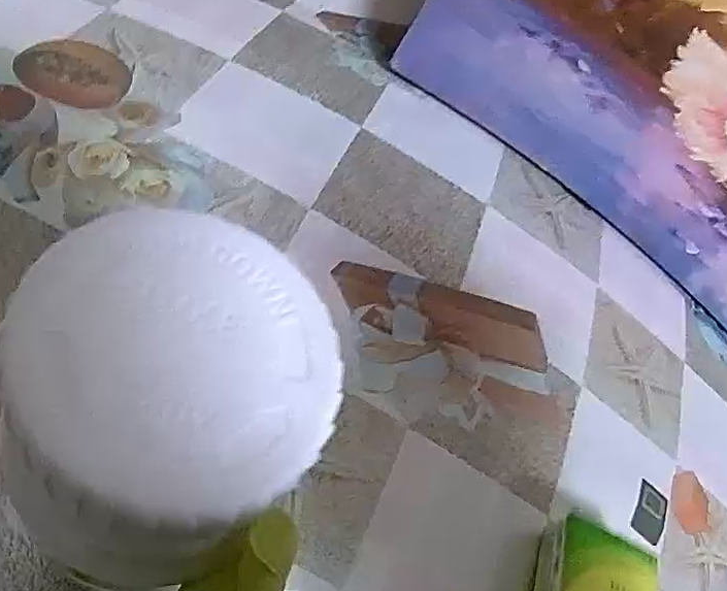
* **farther one between the white-capped bottle at pixel 170,393 and the point at 612,225:** the point at 612,225
* **farther one between the point at 514,467 and the point at 285,330:** the point at 514,467
* **the point at 235,427 depth from viewpoint:** 8 cm
* **range to the point at 607,544:** 20 cm
